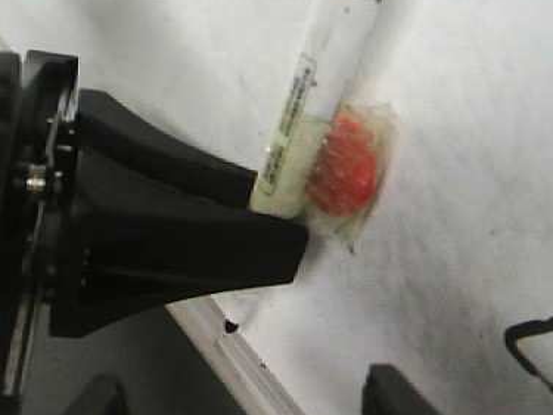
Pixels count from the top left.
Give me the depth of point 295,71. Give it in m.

0.198 m.

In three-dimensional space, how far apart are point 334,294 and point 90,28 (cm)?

16.2 cm.

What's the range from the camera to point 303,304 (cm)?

24.5 cm.

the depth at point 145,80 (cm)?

28.7 cm.

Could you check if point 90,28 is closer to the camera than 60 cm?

Yes.

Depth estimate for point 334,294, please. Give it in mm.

235 mm.

